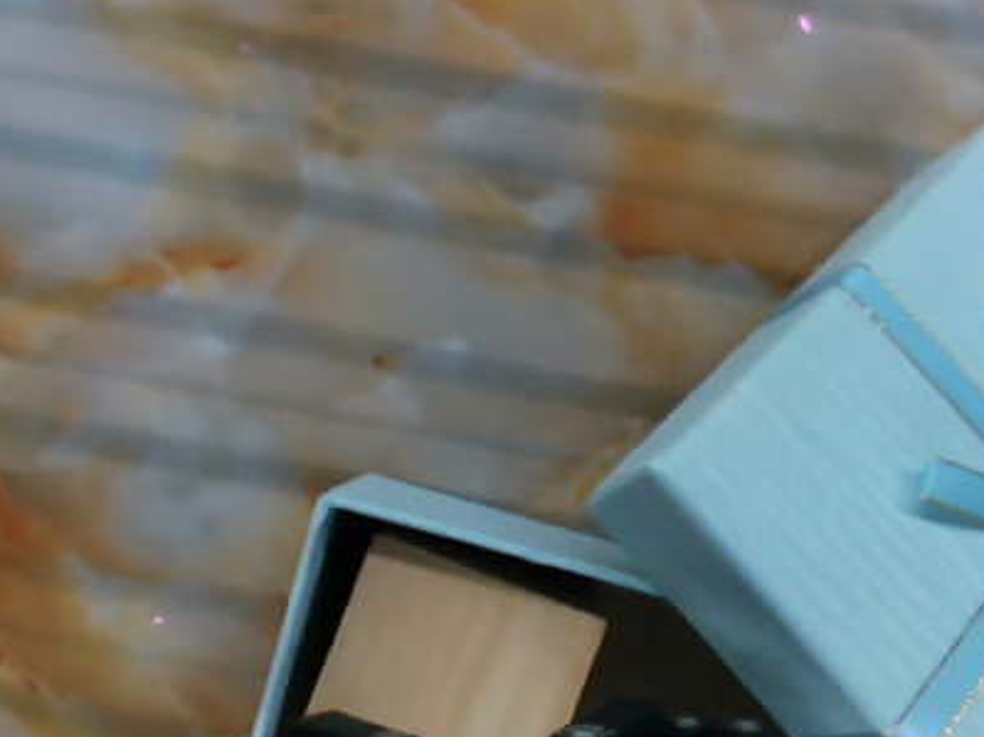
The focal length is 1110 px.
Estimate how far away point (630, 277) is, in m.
0.315
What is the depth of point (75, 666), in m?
0.324
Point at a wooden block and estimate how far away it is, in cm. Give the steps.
Pixel: (462, 656)
Endpoints: (343, 621), (574, 709)
Apparent size = sqrt((574 - 343)**2 + (709 - 621)**2) = 247 px
True size ~ 5.7 cm
Distance from the camera = focal length * true size / apparent size = 1110 * 5.7 / 247 = 25.6 cm
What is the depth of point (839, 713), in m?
0.225
